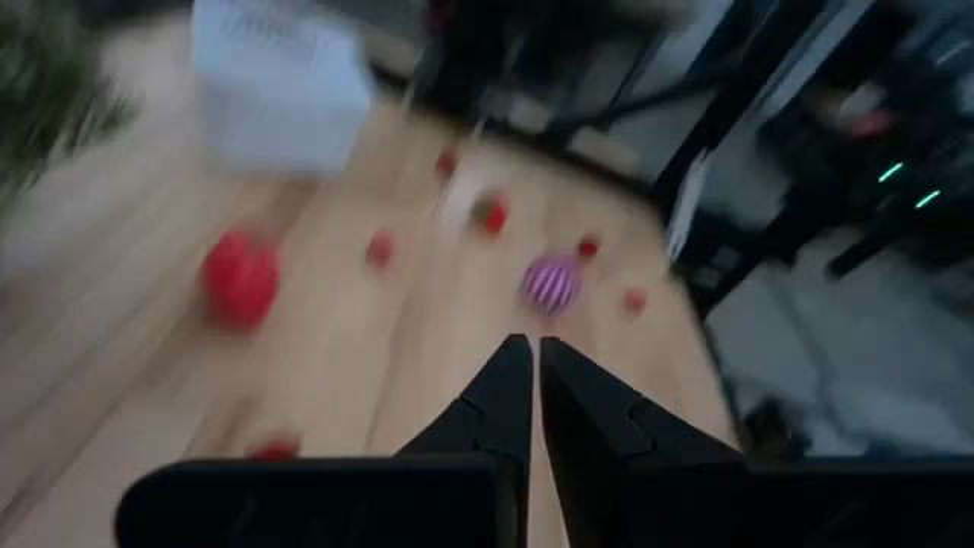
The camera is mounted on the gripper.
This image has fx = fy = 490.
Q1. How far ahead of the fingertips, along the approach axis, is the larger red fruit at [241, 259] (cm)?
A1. 20.7 cm more.

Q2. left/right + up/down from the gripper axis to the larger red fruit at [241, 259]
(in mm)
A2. You'd move 173 mm left and 42 mm down.

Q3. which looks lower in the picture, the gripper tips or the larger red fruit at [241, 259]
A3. The gripper tips are lower in the picture.

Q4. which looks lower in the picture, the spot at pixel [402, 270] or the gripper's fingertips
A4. In the picture, the gripper's fingertips appear lower than the spot at pixel [402, 270].

